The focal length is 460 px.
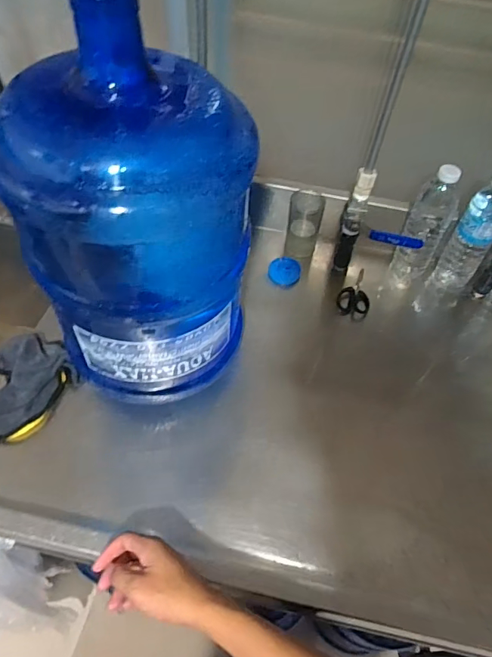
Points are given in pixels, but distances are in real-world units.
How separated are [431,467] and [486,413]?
0.359 ft

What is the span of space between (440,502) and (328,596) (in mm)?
184

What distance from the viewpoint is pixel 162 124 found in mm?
423

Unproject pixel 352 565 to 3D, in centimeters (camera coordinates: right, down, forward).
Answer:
(12.8, 28.3, 54.9)

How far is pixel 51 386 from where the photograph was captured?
652 mm

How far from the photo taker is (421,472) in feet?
2.05

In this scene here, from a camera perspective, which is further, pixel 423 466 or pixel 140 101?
pixel 423 466

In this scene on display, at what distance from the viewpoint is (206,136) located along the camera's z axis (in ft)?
1.42

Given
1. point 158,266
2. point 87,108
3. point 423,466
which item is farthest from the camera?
point 423,466

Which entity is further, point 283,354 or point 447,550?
point 283,354

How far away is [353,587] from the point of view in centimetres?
53.7

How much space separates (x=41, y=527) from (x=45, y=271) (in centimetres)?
30.3

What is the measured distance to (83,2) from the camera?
1.124ft

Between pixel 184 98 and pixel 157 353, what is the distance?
0.880 feet

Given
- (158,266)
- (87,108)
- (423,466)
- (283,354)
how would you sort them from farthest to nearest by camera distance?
(283,354)
(423,466)
(158,266)
(87,108)

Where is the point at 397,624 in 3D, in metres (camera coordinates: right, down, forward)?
(0.173, 0.337, 0.521)

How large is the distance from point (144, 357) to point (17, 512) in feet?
0.79

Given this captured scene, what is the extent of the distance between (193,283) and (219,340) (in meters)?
0.10

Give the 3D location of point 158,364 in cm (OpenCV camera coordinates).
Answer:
(-10.4, 4.2, 54.6)

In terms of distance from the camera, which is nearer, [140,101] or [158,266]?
[140,101]

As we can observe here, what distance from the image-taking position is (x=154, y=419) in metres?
0.64

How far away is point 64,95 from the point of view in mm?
393

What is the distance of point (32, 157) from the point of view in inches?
15.48
